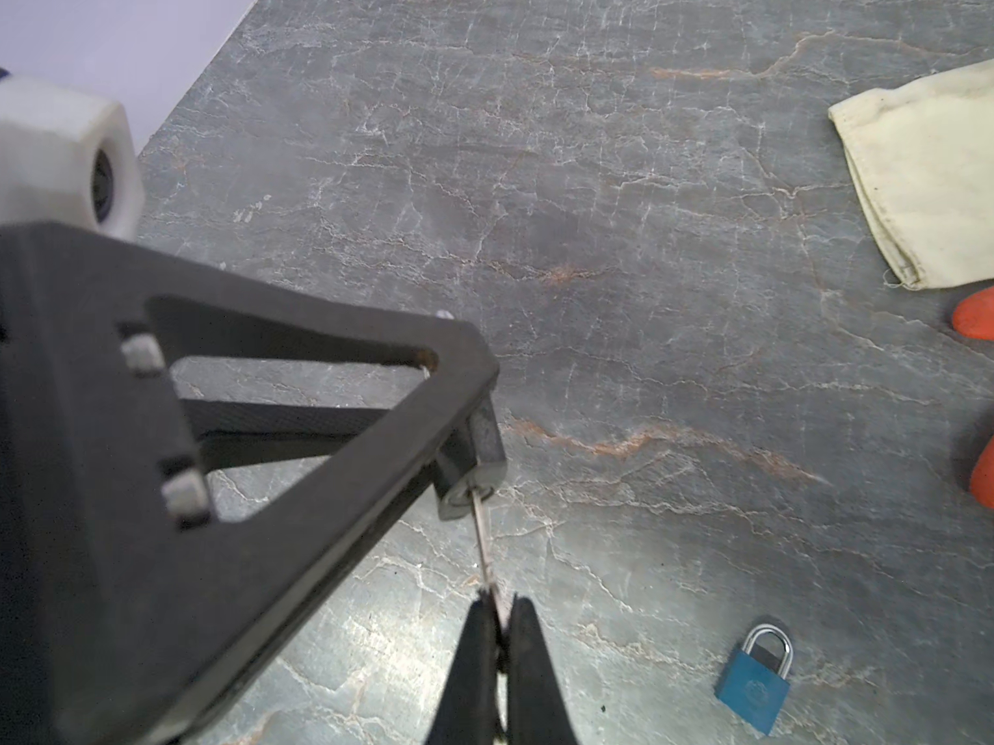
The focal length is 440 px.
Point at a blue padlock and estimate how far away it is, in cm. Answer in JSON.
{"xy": [752, 689], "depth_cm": 20.6}
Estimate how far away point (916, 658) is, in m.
0.205
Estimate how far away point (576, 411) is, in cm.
26.7
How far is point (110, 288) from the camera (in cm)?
6.3
